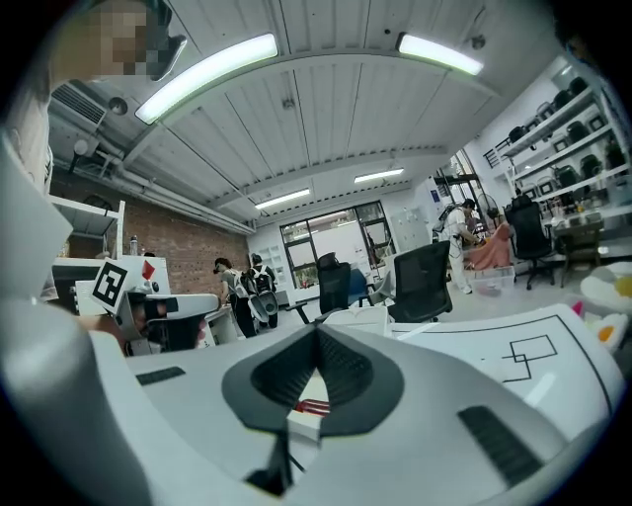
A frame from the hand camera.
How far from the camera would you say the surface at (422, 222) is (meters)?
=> Somewhere near 3.77m.
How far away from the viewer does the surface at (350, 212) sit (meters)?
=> 4.26m, roughly.
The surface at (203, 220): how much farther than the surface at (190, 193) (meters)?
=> About 0.55m further away.
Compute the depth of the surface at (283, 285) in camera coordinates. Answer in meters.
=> Estimated at 4.12m.
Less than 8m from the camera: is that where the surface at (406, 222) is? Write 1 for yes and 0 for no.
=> 1
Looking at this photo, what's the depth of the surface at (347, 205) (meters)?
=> Estimated at 4.27m.
